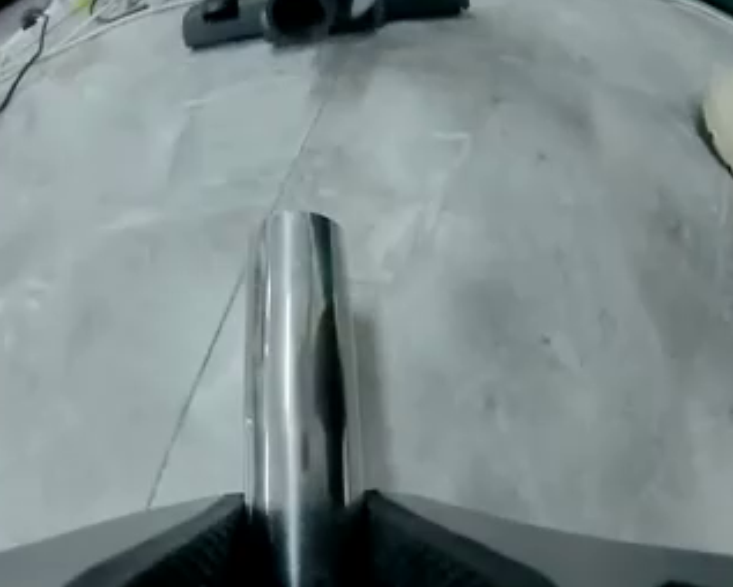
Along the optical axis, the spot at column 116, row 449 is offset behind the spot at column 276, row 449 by 35 mm.
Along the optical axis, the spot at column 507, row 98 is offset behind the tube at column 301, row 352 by 131 mm.
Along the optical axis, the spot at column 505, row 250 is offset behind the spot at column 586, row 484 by 48 mm.
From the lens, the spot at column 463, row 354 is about 147 mm away.
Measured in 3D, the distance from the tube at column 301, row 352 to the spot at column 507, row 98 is 233 mm.
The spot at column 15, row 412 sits 125 mm from the camera.
